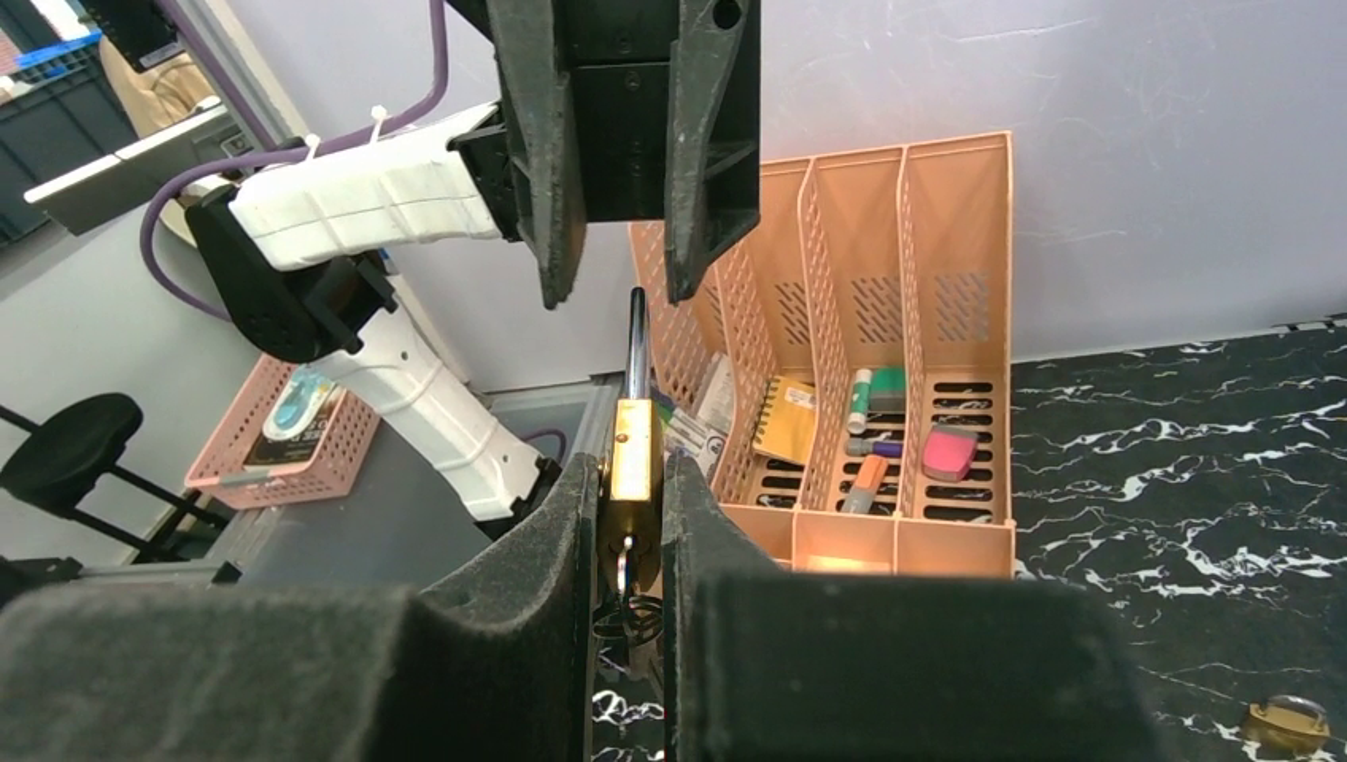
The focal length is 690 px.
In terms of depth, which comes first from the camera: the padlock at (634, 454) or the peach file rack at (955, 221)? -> The padlock is nearer the lens.
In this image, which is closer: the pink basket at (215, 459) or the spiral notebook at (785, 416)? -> The closer one is the spiral notebook.
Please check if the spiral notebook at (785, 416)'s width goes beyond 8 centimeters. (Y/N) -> N
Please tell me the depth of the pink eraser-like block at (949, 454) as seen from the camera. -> Somewhere near 64.4 centimeters.
